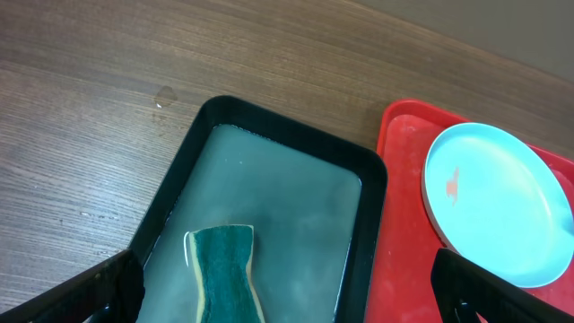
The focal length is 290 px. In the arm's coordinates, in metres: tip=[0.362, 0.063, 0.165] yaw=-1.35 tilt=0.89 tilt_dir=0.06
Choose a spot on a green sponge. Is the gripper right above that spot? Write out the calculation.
Green sponge: at (224, 268)
Going straight down, the gripper lands at: (248, 280)
Offset right in the picture ≈ -0.019 m
Offset up in the picture ≈ 0.008 m
Picture right, in the arm's axes = (cos(yaw), sin(yaw)) = (cos(-1.35), sin(-1.35)) = (0.219, -0.976)
Picture up, in the arm's axes = (-sin(yaw), cos(yaw)) = (0.976, 0.219)
Move = offset right · picture right + offset up · picture up = -0.019 · (0.219, -0.976) + 0.008 · (0.976, 0.219) = (0.004, 0.020) m
Target = tip + move = (0.362, 0.063) + (0.004, 0.020) = (0.366, 0.083) m
Distance to move = √(0.004² + 0.020²) = 0.02040 m
Lined up (within 0.02 m)? 0.02040 ≥ 0.02, so no
